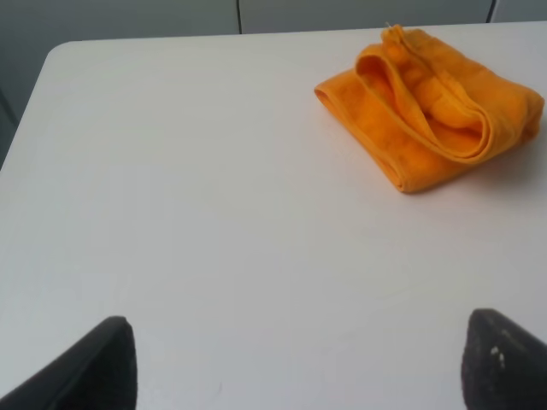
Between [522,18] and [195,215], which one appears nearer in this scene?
[195,215]

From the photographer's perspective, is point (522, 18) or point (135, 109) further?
point (522, 18)

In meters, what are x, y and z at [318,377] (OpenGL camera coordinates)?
(0.035, -0.134, -0.397)

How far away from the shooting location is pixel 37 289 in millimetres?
441

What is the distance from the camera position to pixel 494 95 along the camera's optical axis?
50.4cm

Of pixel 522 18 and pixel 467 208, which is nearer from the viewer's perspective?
pixel 467 208

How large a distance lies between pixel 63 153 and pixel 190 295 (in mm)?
218

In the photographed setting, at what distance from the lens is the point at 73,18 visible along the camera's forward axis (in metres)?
0.82

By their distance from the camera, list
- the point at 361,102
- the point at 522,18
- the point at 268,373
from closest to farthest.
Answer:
the point at 268,373 < the point at 361,102 < the point at 522,18

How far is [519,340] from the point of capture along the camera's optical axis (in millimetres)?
94

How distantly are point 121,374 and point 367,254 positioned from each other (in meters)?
0.38

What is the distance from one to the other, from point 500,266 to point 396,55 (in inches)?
8.82

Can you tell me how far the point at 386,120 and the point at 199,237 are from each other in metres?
0.22

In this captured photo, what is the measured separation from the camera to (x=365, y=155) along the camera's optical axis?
54.1 cm

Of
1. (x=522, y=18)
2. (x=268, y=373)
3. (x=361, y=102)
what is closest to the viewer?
(x=268, y=373)

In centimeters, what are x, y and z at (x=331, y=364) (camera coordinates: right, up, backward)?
(4.5, -12.5, -40.3)

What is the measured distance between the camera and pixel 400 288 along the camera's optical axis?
44.6 centimetres

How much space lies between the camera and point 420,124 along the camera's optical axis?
1.598ft

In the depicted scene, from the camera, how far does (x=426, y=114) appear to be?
507 mm

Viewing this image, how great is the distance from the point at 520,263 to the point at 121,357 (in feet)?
1.43

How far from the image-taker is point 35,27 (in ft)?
2.74

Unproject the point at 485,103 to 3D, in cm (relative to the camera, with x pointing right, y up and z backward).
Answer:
(20.0, 9.2, -49.2)

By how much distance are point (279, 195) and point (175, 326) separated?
16.2cm
